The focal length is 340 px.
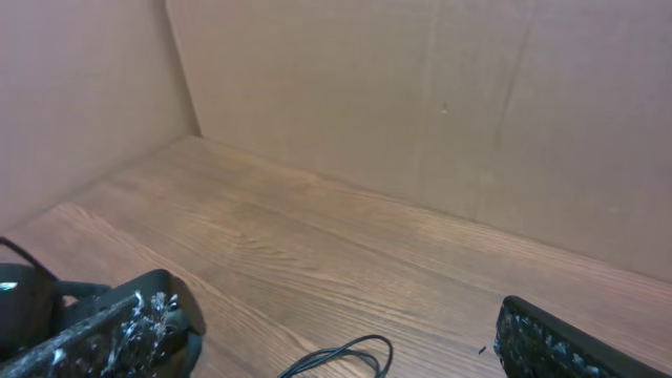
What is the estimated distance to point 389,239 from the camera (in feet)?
2.18

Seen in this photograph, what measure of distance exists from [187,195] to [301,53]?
1.418ft

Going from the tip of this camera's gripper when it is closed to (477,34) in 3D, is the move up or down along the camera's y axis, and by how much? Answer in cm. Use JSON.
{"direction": "up", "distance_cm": 26.8}

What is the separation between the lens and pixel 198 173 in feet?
2.95

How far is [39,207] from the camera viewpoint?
807 millimetres

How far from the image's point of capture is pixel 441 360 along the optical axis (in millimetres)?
470

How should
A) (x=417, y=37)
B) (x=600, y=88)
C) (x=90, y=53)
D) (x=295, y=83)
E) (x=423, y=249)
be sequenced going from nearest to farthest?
(x=600, y=88) → (x=417, y=37) → (x=423, y=249) → (x=295, y=83) → (x=90, y=53)

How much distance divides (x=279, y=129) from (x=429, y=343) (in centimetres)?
59.1

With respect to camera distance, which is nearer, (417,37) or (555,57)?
(555,57)

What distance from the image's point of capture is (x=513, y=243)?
63.6 centimetres

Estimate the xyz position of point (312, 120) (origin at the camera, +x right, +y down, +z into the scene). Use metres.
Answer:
(-0.047, -0.155, 0.782)

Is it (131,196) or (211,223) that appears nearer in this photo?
(211,223)

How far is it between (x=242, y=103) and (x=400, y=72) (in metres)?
0.45

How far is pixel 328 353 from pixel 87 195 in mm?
746

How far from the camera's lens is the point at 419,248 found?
64.1cm

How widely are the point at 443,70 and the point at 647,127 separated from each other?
29.1cm

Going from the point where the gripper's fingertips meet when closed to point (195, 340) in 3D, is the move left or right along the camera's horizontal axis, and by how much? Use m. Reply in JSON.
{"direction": "left", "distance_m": 0.112}

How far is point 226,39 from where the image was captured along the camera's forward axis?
31.34 inches

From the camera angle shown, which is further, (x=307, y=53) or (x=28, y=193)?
(x=28, y=193)

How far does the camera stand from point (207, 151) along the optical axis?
39.04 inches

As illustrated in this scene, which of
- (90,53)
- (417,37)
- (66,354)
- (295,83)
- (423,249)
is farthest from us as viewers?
(90,53)

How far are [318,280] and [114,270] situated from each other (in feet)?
1.29

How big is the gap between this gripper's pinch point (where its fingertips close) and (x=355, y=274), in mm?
520

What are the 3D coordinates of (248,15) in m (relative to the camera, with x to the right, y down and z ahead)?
(-0.181, -0.370, 0.726)

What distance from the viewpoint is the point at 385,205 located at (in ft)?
2.45

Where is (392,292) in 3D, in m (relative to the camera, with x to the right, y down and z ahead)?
(0.099, 0.174, 0.565)

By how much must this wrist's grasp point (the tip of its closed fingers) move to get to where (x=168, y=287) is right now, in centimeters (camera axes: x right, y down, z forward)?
(-13.0, 4.4, 17.4)
